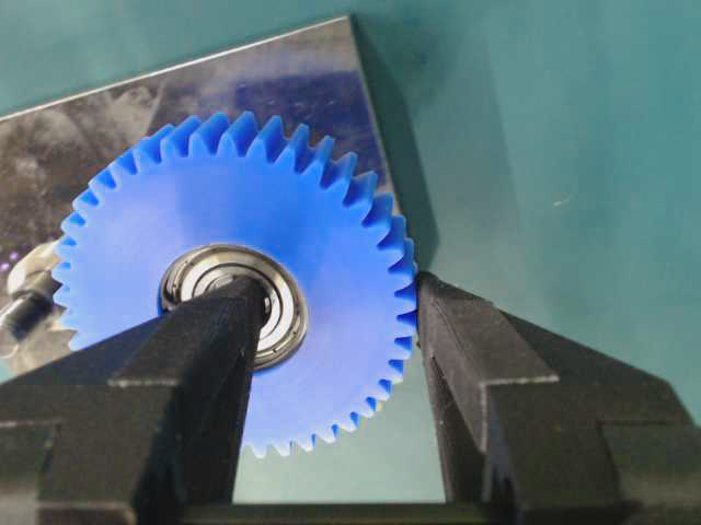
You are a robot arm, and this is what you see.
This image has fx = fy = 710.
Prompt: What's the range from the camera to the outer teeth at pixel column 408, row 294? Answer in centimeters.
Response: I'd estimate 15.6 centimeters.

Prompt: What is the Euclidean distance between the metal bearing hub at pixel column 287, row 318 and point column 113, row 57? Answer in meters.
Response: That's roughly 0.125 meters.

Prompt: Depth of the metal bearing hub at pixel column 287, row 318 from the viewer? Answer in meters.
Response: The depth is 0.159 meters.

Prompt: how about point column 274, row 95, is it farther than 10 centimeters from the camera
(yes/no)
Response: yes

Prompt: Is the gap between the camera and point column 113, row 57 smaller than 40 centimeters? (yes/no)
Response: yes

